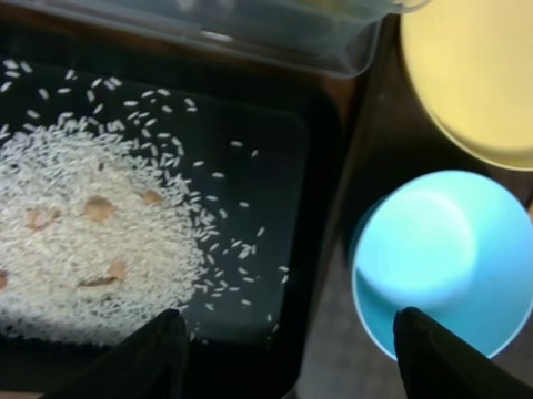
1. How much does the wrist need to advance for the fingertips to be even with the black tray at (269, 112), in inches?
6.6
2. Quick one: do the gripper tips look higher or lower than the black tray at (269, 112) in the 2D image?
Lower.
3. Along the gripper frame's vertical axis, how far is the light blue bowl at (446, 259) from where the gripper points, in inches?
3.1 down
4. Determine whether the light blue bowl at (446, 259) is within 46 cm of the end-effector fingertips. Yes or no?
Yes.
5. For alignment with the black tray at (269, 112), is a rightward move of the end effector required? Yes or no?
No.
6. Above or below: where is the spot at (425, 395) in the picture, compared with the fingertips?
Below.
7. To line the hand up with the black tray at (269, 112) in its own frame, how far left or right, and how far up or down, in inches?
0.5 left and 0.8 up
